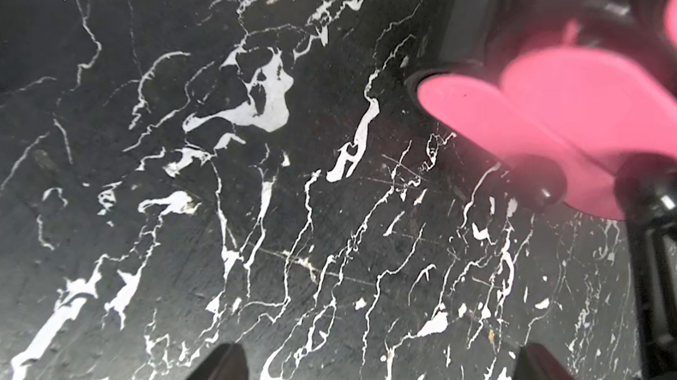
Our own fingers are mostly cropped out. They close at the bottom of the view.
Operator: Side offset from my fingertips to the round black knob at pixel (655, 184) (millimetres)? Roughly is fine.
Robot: 128 mm to the right.
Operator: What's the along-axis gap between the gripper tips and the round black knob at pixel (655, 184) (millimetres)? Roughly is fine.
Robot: Around 92 mm forward.
